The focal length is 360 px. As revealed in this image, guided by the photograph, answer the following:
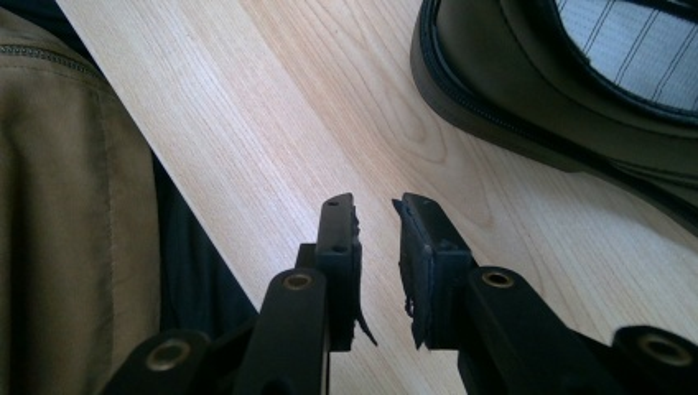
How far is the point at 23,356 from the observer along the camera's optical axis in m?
0.192

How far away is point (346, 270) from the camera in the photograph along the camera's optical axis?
0.249 ft

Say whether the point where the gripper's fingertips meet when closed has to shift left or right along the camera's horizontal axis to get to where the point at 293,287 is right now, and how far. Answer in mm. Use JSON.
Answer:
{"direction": "left", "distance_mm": 20}

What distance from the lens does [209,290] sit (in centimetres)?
25.2

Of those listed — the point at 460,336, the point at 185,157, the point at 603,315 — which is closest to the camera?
the point at 460,336

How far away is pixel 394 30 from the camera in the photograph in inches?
6.69

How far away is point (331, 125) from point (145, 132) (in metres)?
0.101

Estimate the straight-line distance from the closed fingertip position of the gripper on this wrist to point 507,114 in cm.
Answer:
6.2

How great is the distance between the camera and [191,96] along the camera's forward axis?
0.186 metres

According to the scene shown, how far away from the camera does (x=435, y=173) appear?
0.168 metres

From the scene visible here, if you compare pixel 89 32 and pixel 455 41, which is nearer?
pixel 455 41

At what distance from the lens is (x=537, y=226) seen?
0.162 metres

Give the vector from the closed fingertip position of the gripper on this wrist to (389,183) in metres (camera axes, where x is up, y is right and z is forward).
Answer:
(0.013, 0.011, 0.059)

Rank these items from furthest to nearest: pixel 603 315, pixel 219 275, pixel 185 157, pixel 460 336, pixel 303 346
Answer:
pixel 219 275, pixel 185 157, pixel 603 315, pixel 460 336, pixel 303 346

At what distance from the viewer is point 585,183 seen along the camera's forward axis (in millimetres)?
159

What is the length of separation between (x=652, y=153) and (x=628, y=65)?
0.054 meters

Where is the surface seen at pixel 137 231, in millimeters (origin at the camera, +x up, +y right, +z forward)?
(-23, -140, 237)

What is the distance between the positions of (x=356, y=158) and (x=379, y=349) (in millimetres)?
93

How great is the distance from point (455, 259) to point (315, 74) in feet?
0.433

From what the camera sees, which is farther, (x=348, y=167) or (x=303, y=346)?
(x=348, y=167)

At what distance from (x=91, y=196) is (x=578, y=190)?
266 millimetres

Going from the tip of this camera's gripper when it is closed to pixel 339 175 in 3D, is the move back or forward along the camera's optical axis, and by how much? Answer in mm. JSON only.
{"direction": "forward", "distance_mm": 62}

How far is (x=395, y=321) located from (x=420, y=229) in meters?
0.102

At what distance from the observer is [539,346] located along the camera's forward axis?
52 mm

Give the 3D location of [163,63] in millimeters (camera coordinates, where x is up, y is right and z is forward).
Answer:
(71, -98, 189)

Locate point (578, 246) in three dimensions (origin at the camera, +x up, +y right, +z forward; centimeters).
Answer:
(-2.2, 10.4, 16.0)

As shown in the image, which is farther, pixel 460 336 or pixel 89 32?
pixel 89 32
